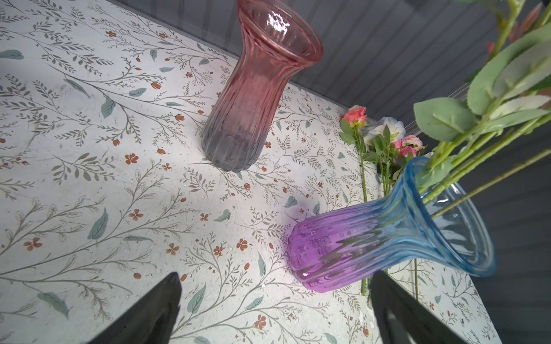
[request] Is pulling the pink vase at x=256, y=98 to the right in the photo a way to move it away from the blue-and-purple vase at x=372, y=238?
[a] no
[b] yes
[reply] a
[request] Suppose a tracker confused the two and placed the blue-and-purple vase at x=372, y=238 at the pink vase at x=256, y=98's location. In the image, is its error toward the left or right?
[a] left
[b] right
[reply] a
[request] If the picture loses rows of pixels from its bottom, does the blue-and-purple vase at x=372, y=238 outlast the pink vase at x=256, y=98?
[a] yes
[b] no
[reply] b
